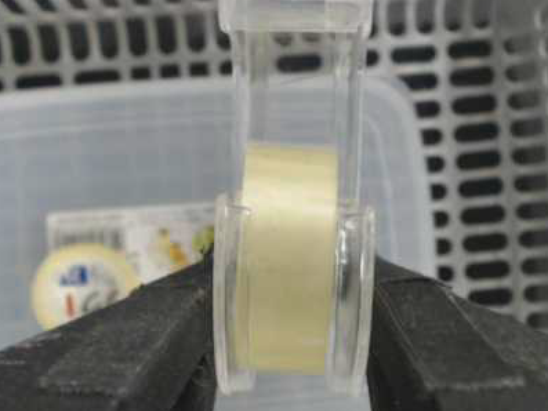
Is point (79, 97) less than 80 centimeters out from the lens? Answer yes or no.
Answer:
Yes.
